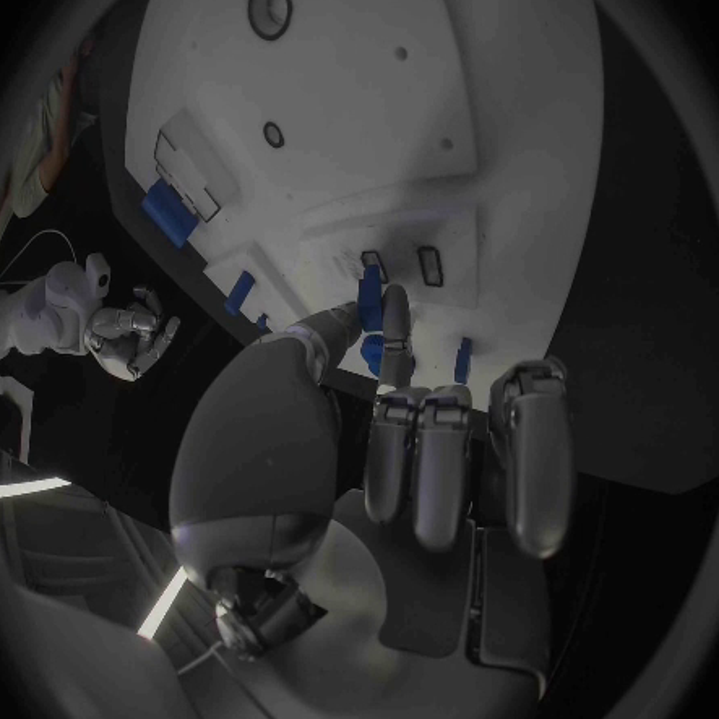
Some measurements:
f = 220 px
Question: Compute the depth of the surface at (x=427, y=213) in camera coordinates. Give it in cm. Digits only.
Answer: 9.3

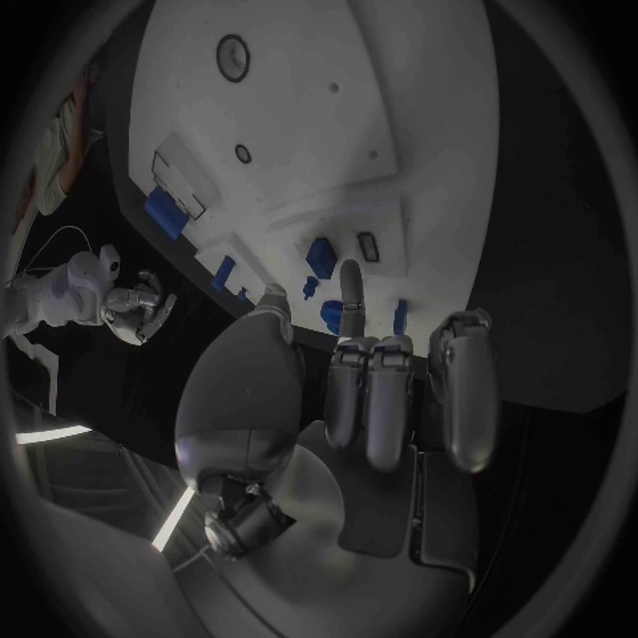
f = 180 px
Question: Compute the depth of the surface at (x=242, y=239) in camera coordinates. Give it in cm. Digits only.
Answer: 19.2

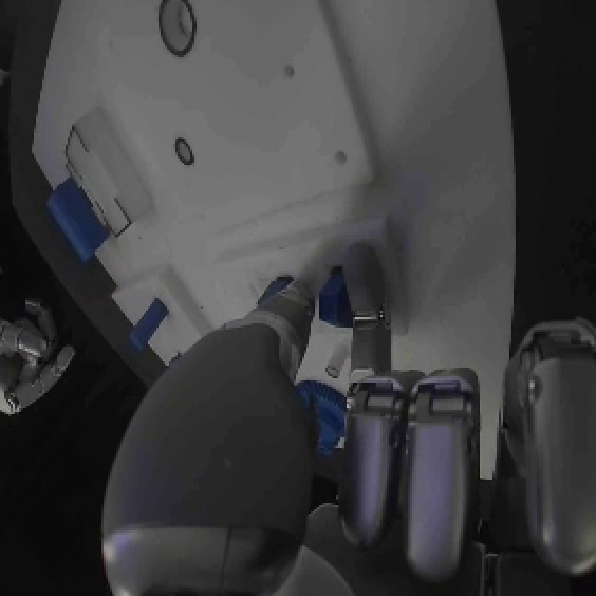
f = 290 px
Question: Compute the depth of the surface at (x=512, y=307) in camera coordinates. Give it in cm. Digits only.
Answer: 10.7

